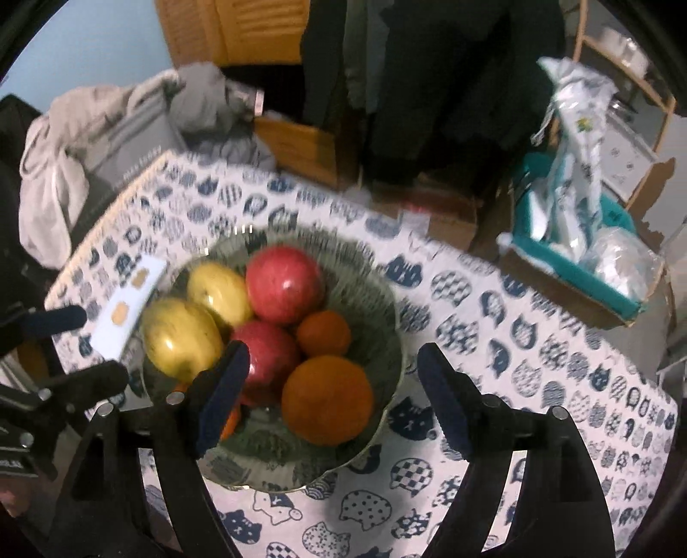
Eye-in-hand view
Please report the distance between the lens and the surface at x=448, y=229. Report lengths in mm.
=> 577 millimetres
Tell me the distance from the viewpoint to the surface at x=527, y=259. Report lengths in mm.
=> 328 millimetres
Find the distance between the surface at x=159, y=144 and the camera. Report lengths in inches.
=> 15.8 inches
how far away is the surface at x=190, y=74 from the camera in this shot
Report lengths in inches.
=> 19.6 inches
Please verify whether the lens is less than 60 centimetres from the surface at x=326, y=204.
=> yes
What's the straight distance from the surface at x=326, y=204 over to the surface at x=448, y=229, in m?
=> 0.388 metres
